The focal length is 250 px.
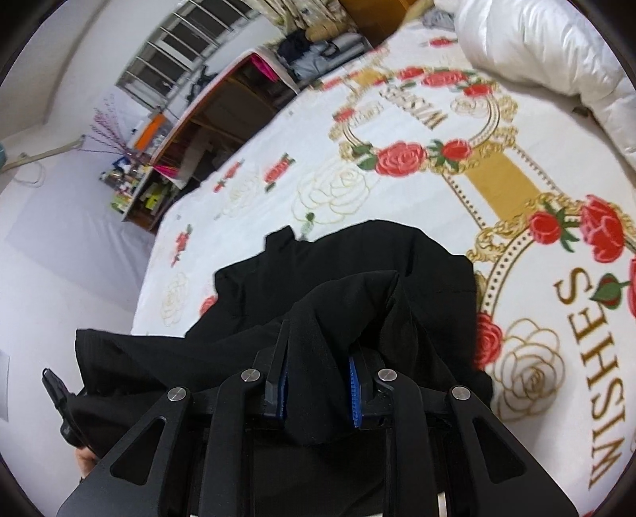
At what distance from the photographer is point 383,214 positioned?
13.76 inches

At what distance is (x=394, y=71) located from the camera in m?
0.516

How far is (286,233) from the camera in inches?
14.73

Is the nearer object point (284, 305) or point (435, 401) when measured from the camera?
point (435, 401)

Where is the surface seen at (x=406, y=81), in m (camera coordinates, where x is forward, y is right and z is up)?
(0.465, 0.232, 0.480)

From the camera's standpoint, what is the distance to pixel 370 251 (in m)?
0.282

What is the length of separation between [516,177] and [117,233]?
210.7 cm

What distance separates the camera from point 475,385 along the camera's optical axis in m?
0.163

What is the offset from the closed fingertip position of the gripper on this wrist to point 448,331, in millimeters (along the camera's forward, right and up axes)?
(59, 116, -20)

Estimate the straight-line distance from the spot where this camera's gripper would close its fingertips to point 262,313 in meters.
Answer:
0.249

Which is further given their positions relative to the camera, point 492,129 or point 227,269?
point 227,269

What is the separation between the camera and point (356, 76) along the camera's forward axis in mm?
627

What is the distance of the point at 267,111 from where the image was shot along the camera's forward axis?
1.289 m

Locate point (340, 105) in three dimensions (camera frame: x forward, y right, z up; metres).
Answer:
(0.594, 0.071, 0.465)

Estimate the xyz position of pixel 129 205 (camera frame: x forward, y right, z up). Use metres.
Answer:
(1.401, -1.402, 0.460)

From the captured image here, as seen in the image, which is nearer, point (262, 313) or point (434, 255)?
point (434, 255)

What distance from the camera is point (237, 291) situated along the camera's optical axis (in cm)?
40.5

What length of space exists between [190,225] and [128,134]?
135.5cm

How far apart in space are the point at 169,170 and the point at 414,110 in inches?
47.37

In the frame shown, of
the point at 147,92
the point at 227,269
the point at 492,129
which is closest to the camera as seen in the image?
the point at 492,129

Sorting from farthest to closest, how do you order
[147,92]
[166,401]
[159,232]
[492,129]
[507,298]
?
[147,92] > [159,232] > [492,129] > [507,298] > [166,401]

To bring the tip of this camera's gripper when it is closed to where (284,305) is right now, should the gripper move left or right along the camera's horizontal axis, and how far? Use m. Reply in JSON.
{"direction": "left", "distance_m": 0.046}

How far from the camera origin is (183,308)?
0.623 meters

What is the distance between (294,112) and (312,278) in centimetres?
73.7

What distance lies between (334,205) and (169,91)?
1818 millimetres

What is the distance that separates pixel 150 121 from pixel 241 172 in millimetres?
1223

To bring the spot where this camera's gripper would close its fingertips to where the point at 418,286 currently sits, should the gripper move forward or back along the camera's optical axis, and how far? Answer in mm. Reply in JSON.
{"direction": "forward", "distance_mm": 92}
